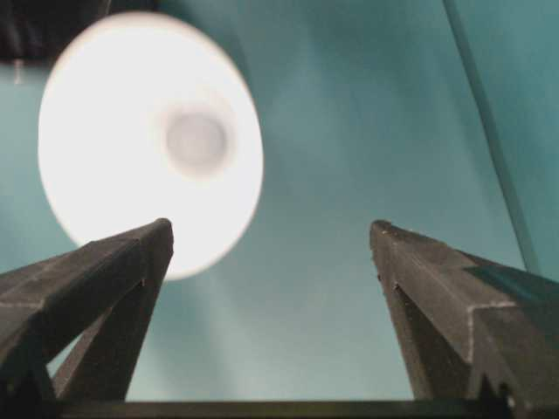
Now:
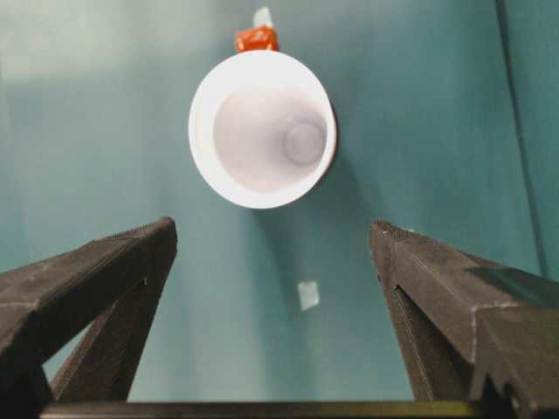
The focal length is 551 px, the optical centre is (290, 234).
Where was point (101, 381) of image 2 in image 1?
on the gripper
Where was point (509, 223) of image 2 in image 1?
[433, 51]
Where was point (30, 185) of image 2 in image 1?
out of view
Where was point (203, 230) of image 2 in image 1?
[17, 155]
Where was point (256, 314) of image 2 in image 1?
hidden
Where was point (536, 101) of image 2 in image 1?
out of view
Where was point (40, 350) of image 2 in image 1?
on the gripper
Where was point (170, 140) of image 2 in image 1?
out of view
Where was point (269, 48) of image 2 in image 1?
out of view
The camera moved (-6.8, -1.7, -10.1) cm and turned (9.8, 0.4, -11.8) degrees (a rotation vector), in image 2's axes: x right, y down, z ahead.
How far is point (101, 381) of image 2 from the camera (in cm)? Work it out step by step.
Same point in image 1: it moves with the camera, so can't triangulate
Depth ≈ 9.4 cm
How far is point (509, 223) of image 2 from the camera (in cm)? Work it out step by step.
Same point in image 1: (433, 51)
Lens distortion: small
Corrected for the turn = (433, 51) rotated by (-9.8, -0.4, 11.8) degrees = (448, 181)
Parallax in x = 448 - 509 = -61 px
Pixels from centre = 448 - 290 = 158 px
Depth = (focal length · move right - pixels from centre · move ahead) / parallax = (551 · (-6.8) - 158 · (-10.1)) / (-61) = (-3746.8 - (-1595.8)) / (-61) = -2151 / (-61) = 35.3 cm
